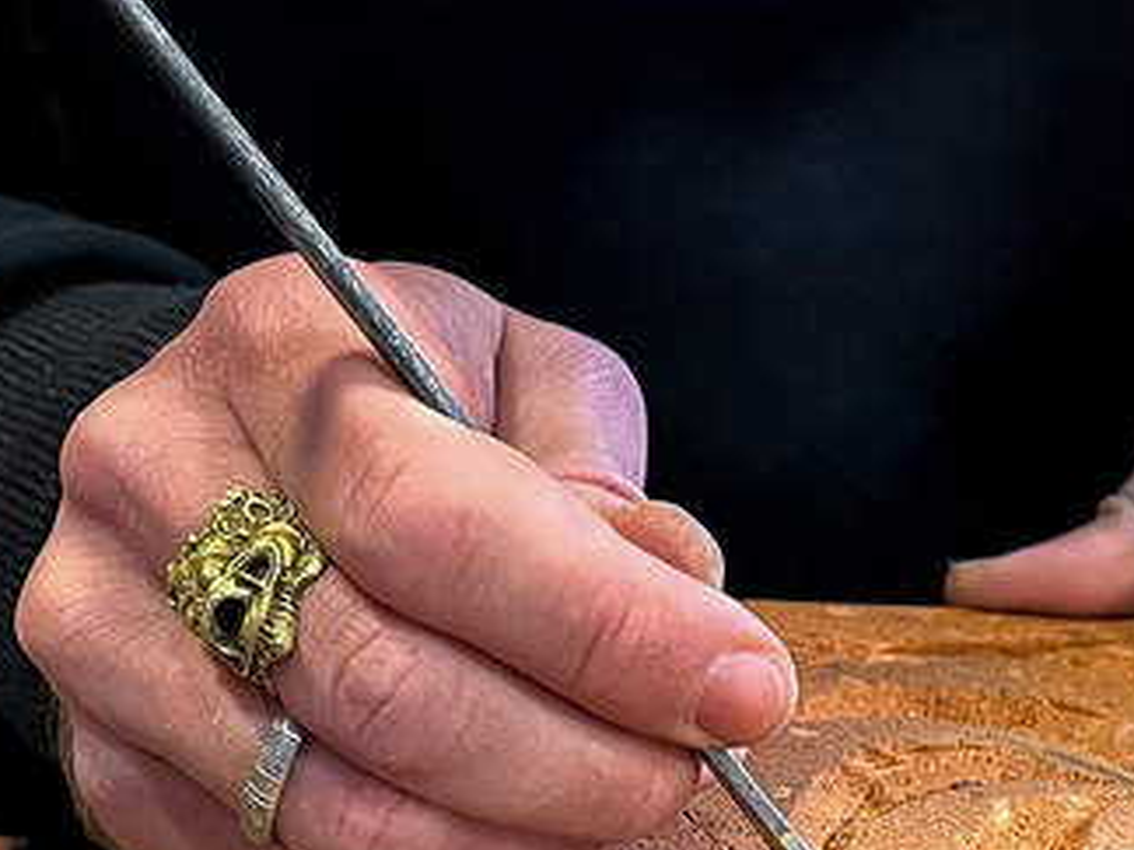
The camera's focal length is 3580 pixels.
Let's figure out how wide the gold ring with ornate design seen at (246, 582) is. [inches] The gold ring with ornate design seen at (246, 582) has a width of 1.0 inches.
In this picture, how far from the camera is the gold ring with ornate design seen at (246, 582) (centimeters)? In camera coordinates, the gold ring with ornate design seen at (246, 582) has a depth of 49.7 centimeters.
